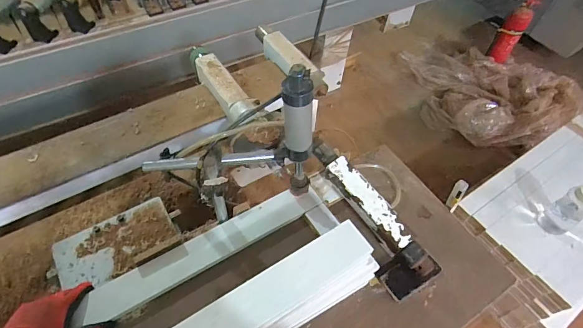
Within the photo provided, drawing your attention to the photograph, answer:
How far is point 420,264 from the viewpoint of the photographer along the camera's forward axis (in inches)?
24.26

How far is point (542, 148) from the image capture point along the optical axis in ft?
4.676

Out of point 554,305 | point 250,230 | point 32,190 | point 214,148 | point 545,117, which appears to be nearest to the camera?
point 214,148

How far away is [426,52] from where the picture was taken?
106.11 inches

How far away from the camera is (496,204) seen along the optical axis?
1.241 meters

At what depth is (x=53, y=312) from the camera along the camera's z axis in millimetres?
554

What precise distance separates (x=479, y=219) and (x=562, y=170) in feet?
1.496

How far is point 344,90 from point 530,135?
3.305 ft

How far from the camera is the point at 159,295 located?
0.617 m

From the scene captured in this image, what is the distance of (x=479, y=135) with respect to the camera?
6.438 ft

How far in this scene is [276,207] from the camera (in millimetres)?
705

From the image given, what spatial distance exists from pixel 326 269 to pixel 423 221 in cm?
29.5

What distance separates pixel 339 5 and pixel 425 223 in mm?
1270

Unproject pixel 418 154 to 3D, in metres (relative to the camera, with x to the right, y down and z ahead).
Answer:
(0.716, -0.051, 2.017)

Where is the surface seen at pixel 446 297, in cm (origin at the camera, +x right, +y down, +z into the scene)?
(27.7, 23.8, 64.0)

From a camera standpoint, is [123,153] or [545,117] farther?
[545,117]

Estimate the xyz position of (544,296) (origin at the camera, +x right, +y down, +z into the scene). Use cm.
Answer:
(78.7, 41.2, 111.8)

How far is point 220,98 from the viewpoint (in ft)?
2.856

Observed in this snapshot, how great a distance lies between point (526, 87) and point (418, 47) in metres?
0.848

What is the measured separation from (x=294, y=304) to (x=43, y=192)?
61.6 cm

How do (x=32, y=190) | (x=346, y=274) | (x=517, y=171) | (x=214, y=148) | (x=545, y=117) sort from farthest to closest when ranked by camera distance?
1. (x=545, y=117)
2. (x=517, y=171)
3. (x=32, y=190)
4. (x=214, y=148)
5. (x=346, y=274)

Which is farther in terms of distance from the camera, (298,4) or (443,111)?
(443,111)

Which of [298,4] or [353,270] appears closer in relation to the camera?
[353,270]
